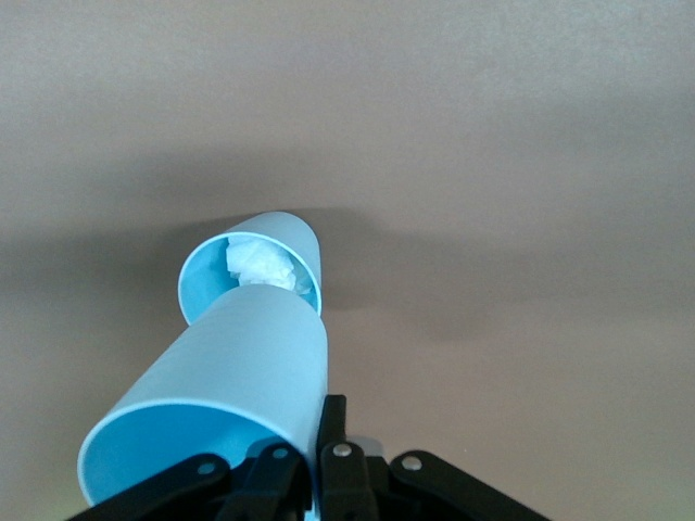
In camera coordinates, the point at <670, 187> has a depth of 26.7cm.
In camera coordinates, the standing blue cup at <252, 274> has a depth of 22.3cm.
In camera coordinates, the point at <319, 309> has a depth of 21.4cm.
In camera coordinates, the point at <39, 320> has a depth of 32.0cm.
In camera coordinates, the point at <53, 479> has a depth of 38.3cm.
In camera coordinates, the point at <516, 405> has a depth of 33.4cm.
